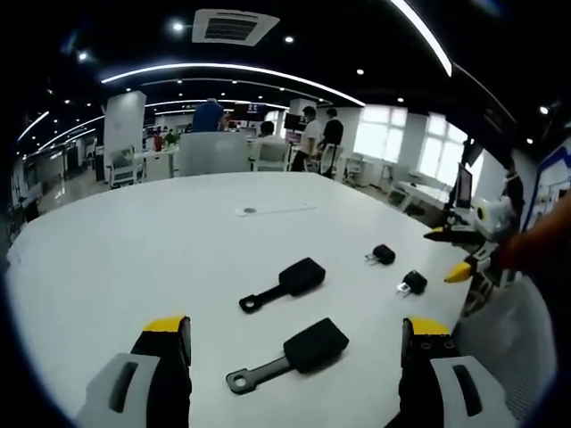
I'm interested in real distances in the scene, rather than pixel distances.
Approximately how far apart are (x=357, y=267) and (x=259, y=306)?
22.5 cm

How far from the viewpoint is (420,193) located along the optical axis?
1.642 meters

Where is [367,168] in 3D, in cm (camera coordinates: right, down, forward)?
(163.1, -134.8, 389.7)

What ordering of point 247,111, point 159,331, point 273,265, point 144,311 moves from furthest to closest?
point 247,111 → point 273,265 → point 144,311 → point 159,331

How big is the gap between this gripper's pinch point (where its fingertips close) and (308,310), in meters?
0.174

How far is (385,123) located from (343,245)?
15.299 feet

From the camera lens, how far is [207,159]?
3.326 ft

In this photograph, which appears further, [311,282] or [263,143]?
[263,143]

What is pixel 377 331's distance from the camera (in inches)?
9.52

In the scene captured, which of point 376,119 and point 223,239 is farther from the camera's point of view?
point 376,119

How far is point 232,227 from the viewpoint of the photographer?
46.6cm

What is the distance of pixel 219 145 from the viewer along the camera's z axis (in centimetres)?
103.2

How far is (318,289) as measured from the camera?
31.8 cm

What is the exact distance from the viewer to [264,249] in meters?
0.406

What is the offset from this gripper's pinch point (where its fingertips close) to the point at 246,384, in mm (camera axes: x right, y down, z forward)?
(-58, 120, 39)

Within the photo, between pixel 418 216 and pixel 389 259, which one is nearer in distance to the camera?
pixel 389 259

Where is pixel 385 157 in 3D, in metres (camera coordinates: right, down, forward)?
(2.166, -1.677, 3.906)

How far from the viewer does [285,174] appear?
110.4cm

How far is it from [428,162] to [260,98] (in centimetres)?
523.9

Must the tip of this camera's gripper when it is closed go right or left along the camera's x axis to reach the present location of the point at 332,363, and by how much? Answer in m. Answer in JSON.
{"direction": "right", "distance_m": 0.045}

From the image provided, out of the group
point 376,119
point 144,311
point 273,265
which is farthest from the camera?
point 376,119

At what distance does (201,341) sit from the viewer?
19.5 centimetres

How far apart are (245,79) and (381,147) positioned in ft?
12.745

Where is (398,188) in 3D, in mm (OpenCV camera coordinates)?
(1240, -470, 1990)

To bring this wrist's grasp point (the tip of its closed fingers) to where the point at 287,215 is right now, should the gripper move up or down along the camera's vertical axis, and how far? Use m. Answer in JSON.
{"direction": "up", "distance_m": 0.097}

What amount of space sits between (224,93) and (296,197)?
19.925 ft

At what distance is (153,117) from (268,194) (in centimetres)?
663.2
